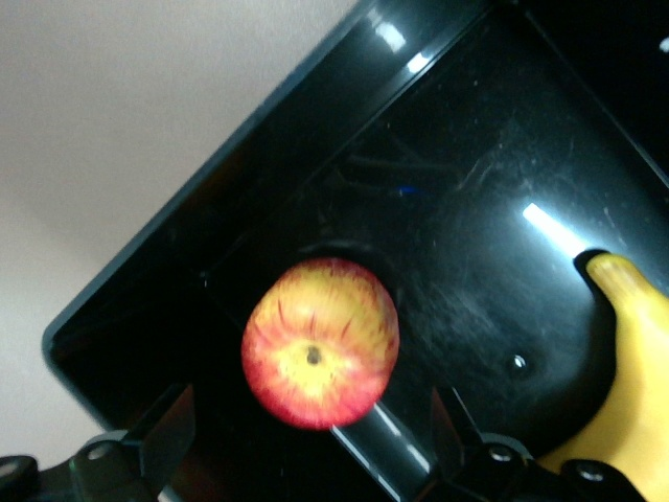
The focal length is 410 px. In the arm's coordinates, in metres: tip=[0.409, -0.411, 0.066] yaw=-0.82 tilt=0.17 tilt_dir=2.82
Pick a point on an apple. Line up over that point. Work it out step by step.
Apple: pixel (321, 334)
Going straight down, the gripper lands at: (312, 408)
Offset right in the image: about 0.005 m
Offset up in the image: about 0.032 m
Image right, in the arm's axes = (cos(yaw), sin(yaw)) = (cos(-0.82), sin(-0.82)) = (0.682, -0.731)
Image up, in the arm's axes = (-sin(yaw), cos(yaw)) = (0.731, 0.682)
Move = offset right * image right + offset up * image up = 0.005 * (0.682, -0.731) + 0.032 * (0.731, 0.682) = (0.027, 0.018) m
Target = tip + move = (0.409, -0.411) + (0.027, 0.018) = (0.436, -0.393) m
Length of the move = sqrt(0.027^2 + 0.018^2) = 0.032 m
Already lined up (within 0.02 m)? 0.032 >= 0.02, so no
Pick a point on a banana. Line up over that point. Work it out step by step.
Banana: pixel (625, 436)
Going straight down, the gripper lands at: (312, 408)
Offset right in the image: about 0.140 m
Offset up in the image: about -0.028 m
Image right, in the arm's axes = (cos(yaw), sin(yaw)) = (cos(-0.82), sin(-0.82)) = (0.682, -0.731)
Image up, in the arm's axes = (-sin(yaw), cos(yaw)) = (0.731, 0.682)
Move = offset right * image right + offset up * image up = 0.140 * (0.682, -0.731) + (-0.028) * (0.731, 0.682) = (0.075, -0.121) m
Target = tip + move = (0.409, -0.411) + (0.075, -0.121) = (0.484, -0.532) m
Length of the move = sqrt(0.075^2 + (-0.121)^2) = 0.142 m
Already lined up (within 0.02 m)? 0.142 >= 0.02, so no
